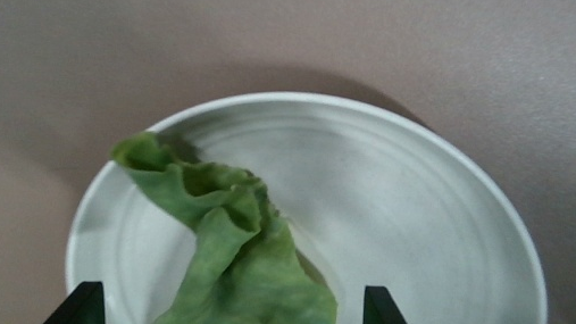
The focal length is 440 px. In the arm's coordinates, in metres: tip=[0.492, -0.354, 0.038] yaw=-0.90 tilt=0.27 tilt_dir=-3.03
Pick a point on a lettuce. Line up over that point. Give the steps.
Lettuce: at (236, 283)
Where the gripper would land: (240, 290)
Error right in the picture ≈ -0.001 m
Error up in the picture ≈ 0.003 m
Picture right, in the arm's axes = (cos(yaw), sin(yaw)) = (cos(-0.90), sin(-0.90)) = (0.622, -0.783)
Picture up, in the arm's axes = (-sin(yaw), cos(yaw)) = (0.783, 0.622)
Move = error right * picture right + error up * picture up = -0.001 * (0.622, -0.783) + 0.003 * (0.783, 0.622) = (0.002, 0.003) m
Goal = tip + move = (0.492, -0.354) + (0.002, 0.003) = (0.494, -0.351) m
Length of the move = sqrt(0.002^2 + 0.003^2) = 0.004 m
Lined up before the move (within 0.02 m)? 0.004 < 0.02, so yes
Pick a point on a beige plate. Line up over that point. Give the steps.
Beige plate: at (441, 226)
Where the gripper would land: (240, 290)
Error right in the picture ≈ 0.080 m
Error up in the picture ≈ 0.019 m
Picture right, in the arm's axes = (cos(yaw), sin(yaw)) = (cos(-0.90), sin(-0.90)) = (0.622, -0.783)
Picture up, in the arm's axes = (-sin(yaw), cos(yaw)) = (0.783, 0.622)
Move = error right * picture right + error up * picture up = 0.080 * (0.622, -0.783) + 0.019 * (0.783, 0.622) = (0.065, -0.051) m
Goal = tip + move = (0.492, -0.354) + (0.065, -0.051) = (0.557, -0.405) m
Length of the move = sqrt(0.065^2 + (-0.051)^2) = 0.083 m
Lined up before the move (within 0.02 m)? 0.083 >= 0.02, so no
